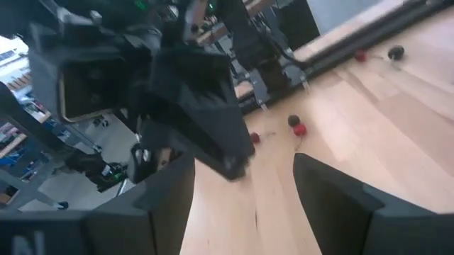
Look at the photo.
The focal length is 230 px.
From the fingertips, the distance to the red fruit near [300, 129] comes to 34cm.
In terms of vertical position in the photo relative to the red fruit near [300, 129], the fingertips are further down.
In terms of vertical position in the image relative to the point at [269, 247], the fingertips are further up.
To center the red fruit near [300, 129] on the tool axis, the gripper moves 12cm to the right and 10cm down.
